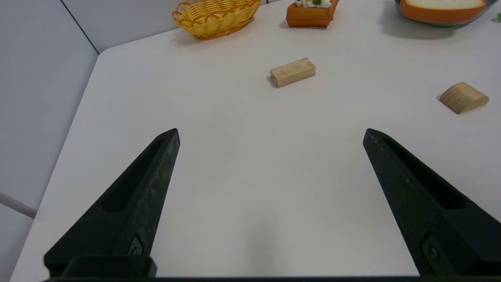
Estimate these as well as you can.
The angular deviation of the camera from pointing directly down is 41 deg.
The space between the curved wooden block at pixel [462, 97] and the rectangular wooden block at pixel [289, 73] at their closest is 15.6 cm.
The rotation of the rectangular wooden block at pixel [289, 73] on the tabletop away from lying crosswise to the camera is 17 deg.
